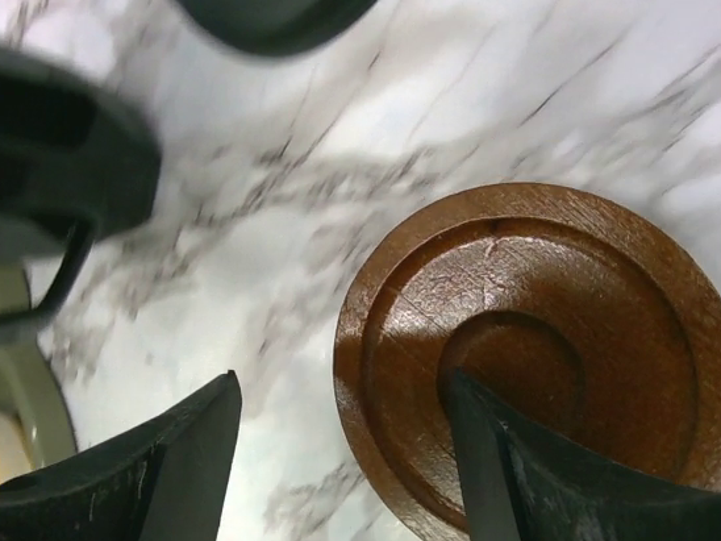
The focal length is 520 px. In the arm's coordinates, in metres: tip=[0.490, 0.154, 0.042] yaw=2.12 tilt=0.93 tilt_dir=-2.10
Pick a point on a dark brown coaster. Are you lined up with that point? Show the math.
Dark brown coaster: pixel (559, 329)
Going straight down, the gripper lands at: (365, 379)
Gap right in the image ≈ 0.055 m
Gap up in the image ≈ 0.017 m
Image right, in the arm's axes = (cos(yaw), sin(yaw)) = (cos(2.12), sin(2.12)) = (-0.522, 0.853)
Image up, in the arm's axes = (-sin(yaw), cos(yaw)) = (-0.853, -0.522)
Move = gap right × image right + gap up × image up = 0.055 × (-0.522, 0.853) + 0.017 × (-0.853, -0.522) = (-0.043, 0.038) m
Target = tip + move = (0.490, 0.154) + (-0.043, 0.038) = (0.447, 0.192) m
Distance to move = √((-0.043)² + 0.038²) = 0.057 m
Lined up (within 0.02 m)? 0.057 ≥ 0.02, so no
